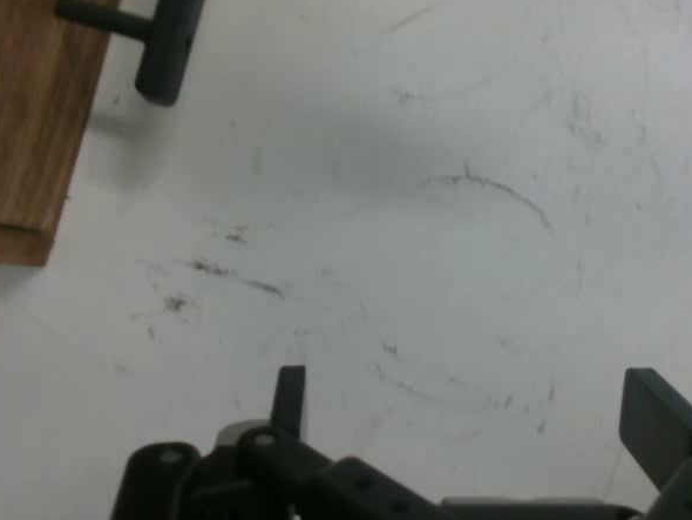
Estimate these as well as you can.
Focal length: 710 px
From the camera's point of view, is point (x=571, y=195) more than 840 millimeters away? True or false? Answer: false
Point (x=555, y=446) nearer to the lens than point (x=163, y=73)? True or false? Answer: false
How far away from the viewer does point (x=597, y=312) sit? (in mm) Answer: Around 352 millimeters.
